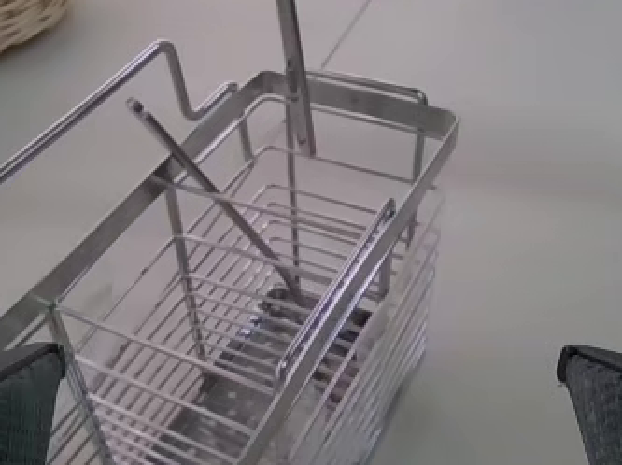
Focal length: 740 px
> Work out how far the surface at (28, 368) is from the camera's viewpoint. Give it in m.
Around 0.088 metres
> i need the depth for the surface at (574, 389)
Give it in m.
Around 0.105 metres
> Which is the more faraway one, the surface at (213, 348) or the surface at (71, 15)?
The surface at (71, 15)
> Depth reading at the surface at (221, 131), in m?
Around 0.262 metres
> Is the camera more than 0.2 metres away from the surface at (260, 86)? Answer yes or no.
Yes
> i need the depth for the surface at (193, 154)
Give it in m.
Around 0.246 metres
